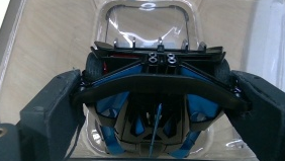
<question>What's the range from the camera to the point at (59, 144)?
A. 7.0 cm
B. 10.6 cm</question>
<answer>A</answer>
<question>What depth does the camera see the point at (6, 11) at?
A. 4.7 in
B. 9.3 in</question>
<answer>A</answer>
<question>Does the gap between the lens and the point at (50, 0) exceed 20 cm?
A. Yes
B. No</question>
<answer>A</answer>
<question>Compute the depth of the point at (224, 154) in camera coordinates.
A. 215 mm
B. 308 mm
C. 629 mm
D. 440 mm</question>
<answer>A</answer>
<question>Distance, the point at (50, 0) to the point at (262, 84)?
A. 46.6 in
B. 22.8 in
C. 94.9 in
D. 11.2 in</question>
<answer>D</answer>
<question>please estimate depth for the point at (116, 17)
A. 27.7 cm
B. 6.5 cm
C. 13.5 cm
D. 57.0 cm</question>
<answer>A</answer>
